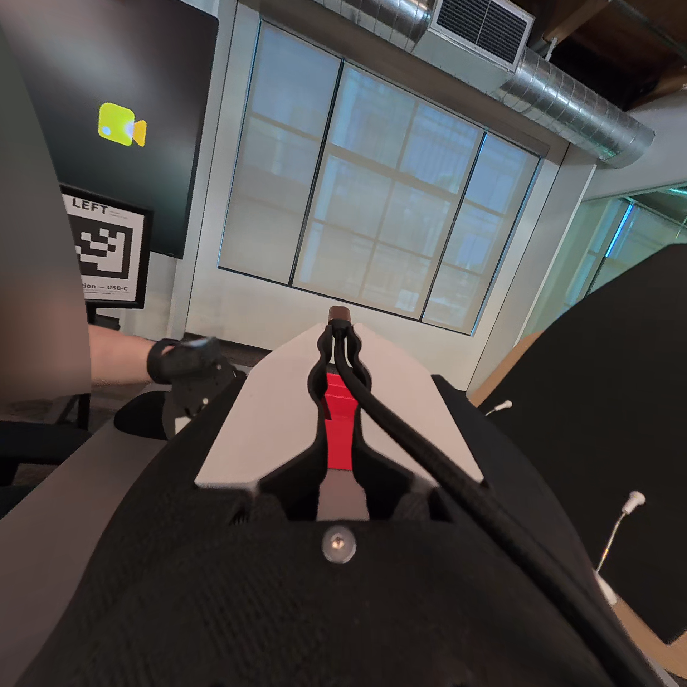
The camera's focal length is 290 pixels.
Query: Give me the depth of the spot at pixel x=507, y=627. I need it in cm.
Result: 4.1 centimetres
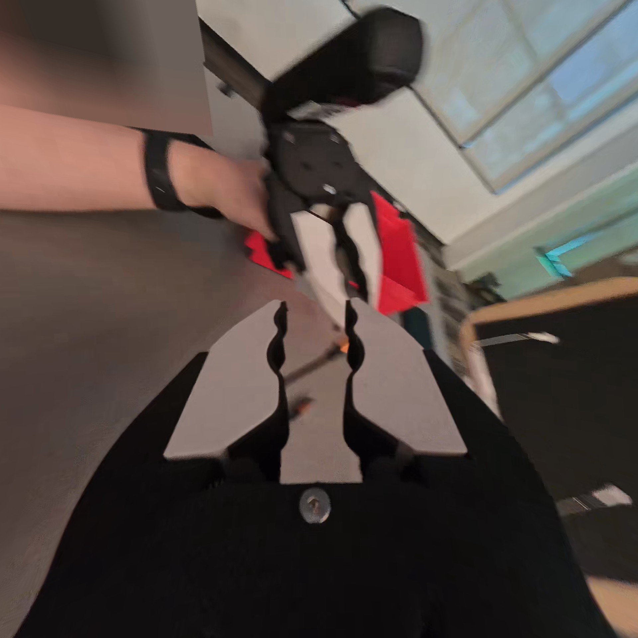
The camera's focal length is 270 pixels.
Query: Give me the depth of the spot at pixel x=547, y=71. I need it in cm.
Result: 215.1 centimetres
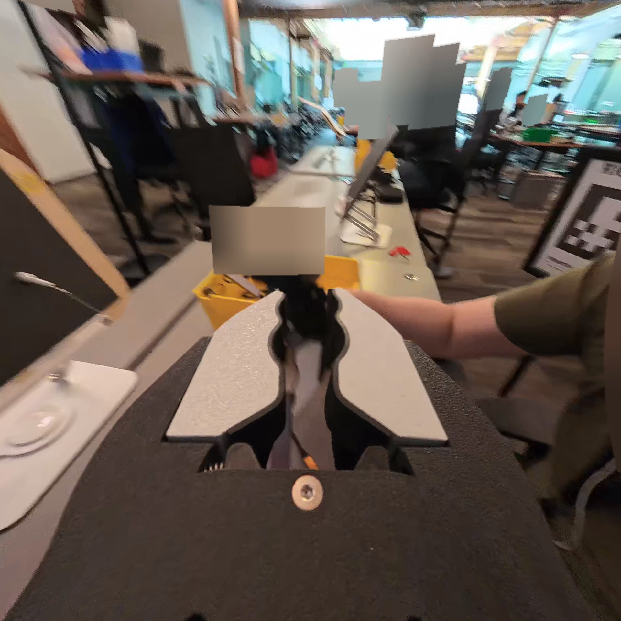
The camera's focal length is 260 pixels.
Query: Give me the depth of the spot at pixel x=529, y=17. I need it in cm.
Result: 448.7 centimetres
